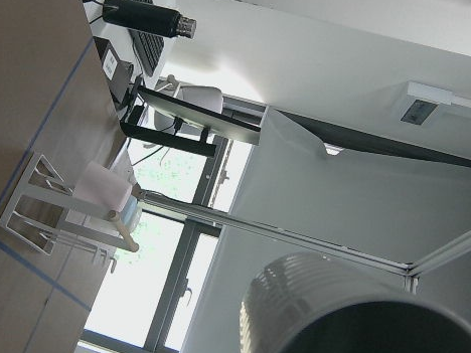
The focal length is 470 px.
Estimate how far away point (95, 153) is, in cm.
106.8
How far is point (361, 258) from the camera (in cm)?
146.3
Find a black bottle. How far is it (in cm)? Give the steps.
Position in the image: (143, 16)
Edges: (102, 7), (194, 29)
Size in pixels = sqrt((194 - 102)^2 + (29 - 7)^2) = 95 px
True size ≈ 23.0 cm
Depth = focal length * true size / size in pixels = 470 * 23.0 / 95 = 113.8 cm
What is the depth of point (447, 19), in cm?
237.8
